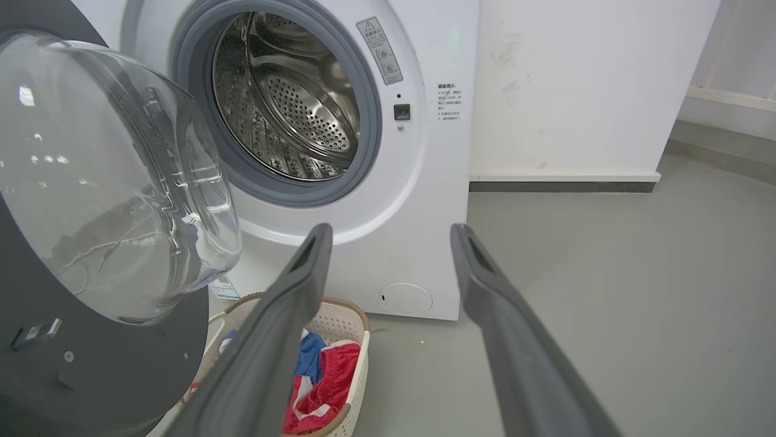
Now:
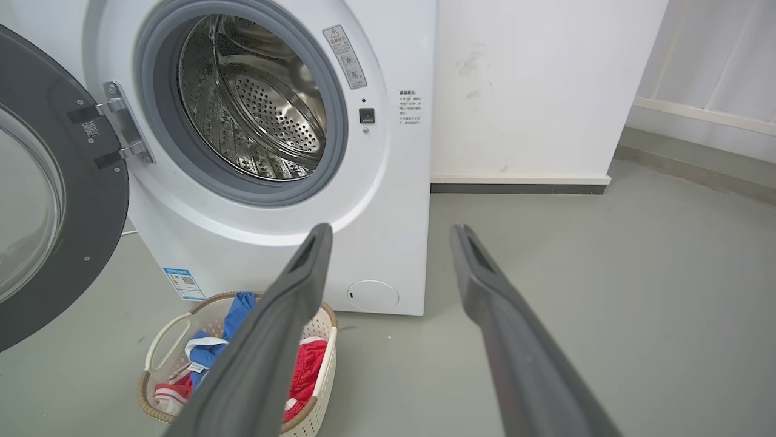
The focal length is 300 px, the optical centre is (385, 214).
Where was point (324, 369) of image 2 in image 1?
[357, 375]
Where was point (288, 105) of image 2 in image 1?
[319, 105]
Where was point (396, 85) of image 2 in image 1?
[434, 79]
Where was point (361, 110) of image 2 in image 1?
[396, 106]
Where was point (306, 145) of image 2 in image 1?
[336, 145]
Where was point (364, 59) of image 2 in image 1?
[400, 52]
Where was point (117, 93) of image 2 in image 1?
[155, 97]
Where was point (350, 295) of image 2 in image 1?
[382, 297]
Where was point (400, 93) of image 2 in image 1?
[438, 87]
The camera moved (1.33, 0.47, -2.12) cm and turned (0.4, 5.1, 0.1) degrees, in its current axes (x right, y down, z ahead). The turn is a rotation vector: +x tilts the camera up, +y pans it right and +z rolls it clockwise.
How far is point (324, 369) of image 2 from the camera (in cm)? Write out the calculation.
Same point in image 1: (357, 375)
Lens distortion: small
Corrected for the turn = (357, 375) rotated by (-0.4, -5.1, -0.1) degrees = (330, 380)
Shift in y = 380 - 369 = 11 px
Pixels from centre = 380 - 214 = 166 px
Depth = (focal length * move down - pixels from centre * move ahead) / shift = (300 * 0.47 - 166 * (-2.12)) / 11 = (141 - (-351.92)) / 11 = 492.92 / 11 = 44.8 cm
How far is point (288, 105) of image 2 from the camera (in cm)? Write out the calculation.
Same point in image 1: (319, 105)
Lens distortion: small
Corrected for the turn = (319, 105) rotated by (-0.4, -5.1, -0.1) degrees = (290, 105)
Shift in x = 290 - 288 = 2 px, too small to triangulate
Depth by eye: about 83.2 cm
